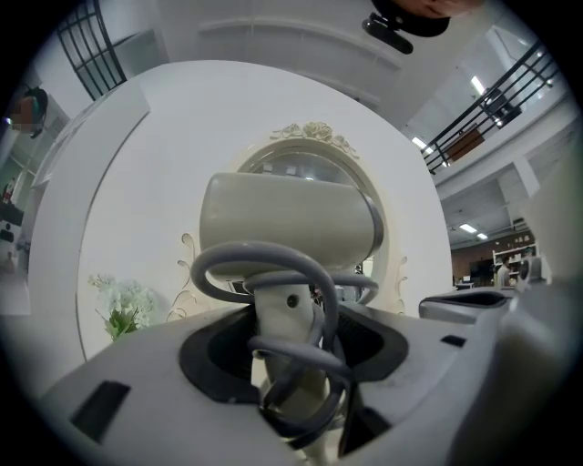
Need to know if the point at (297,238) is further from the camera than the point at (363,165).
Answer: No.
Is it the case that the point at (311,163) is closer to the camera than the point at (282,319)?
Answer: No.
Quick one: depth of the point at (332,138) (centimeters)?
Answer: 40.2 centimetres.
